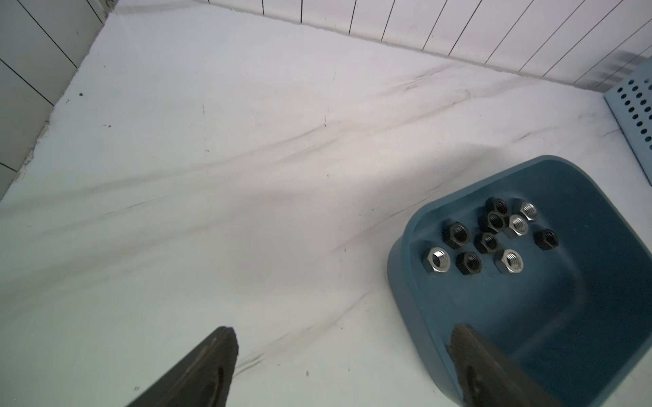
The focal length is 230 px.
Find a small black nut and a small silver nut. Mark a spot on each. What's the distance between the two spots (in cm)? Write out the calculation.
Small black nut: pixel (546, 240), depth ~ 26.6 cm
Small silver nut: pixel (508, 259), depth ~ 25.3 cm
Offset across the image ~ 5.7 cm
Depth offset = 26.6 - 25.3 = 1.3 cm
Straight-line distance = sqrt(offset across the image**2 + depth offset**2) = sqrt(5.7**2 + 1.3**2) = 5.8 cm
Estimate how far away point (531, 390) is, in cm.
6.1
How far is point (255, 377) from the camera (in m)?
0.174
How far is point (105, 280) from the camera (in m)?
0.177
